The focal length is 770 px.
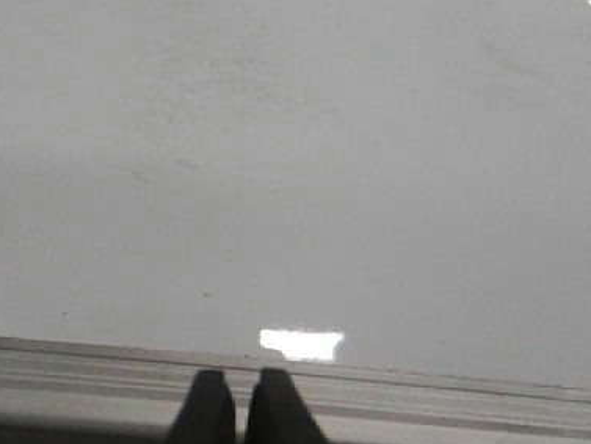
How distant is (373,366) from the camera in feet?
0.623

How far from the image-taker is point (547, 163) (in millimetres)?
196

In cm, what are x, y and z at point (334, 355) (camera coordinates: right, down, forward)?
(0.9, 3.2, 18.9)

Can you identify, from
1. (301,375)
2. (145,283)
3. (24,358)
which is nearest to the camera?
(24,358)

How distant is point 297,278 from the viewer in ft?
0.619

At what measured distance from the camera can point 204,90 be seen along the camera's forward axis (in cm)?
18.9

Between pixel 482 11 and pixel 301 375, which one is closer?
pixel 301 375

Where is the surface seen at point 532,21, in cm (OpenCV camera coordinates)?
(5.9, -5.1, 19.9)

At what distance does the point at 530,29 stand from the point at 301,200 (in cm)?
7.2

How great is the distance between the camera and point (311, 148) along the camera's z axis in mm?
191

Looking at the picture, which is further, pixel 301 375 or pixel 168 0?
pixel 168 0

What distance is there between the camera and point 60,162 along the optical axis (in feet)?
0.605

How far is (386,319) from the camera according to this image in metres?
0.190

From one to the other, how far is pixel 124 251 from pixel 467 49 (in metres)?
0.099

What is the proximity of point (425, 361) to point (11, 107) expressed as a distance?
11.7cm

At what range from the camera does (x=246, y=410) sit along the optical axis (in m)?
0.129

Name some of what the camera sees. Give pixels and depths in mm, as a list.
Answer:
- whiteboard (215, 127): 189 mm

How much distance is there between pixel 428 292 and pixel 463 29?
0.067 meters
